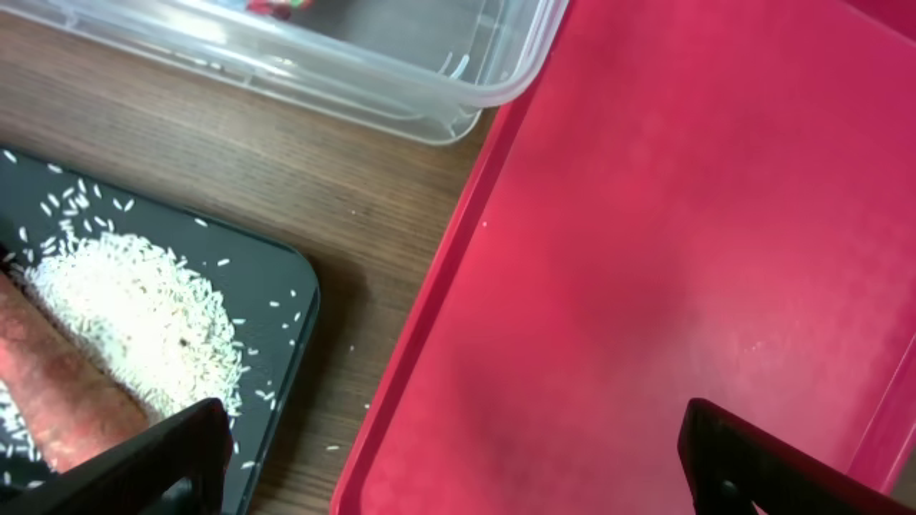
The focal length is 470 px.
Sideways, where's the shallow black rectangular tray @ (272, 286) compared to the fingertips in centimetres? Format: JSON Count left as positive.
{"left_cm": 9.6}

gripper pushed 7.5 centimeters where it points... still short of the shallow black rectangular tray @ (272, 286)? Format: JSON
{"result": true}

